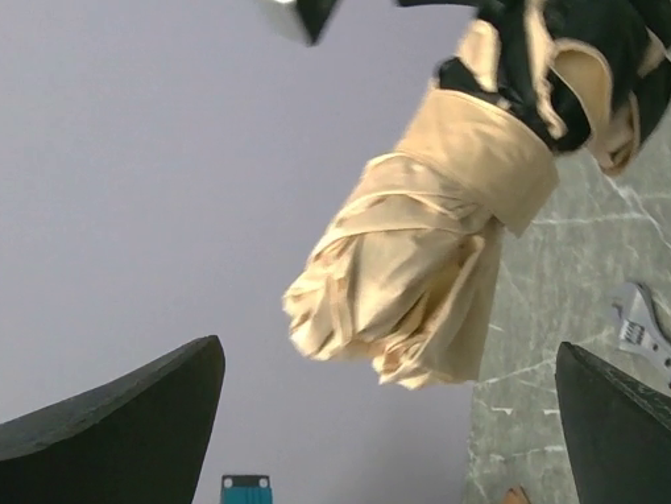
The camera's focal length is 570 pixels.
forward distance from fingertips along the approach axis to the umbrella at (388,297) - 3.1 centimeters
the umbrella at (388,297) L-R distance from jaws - Left: 0.2 centimeters
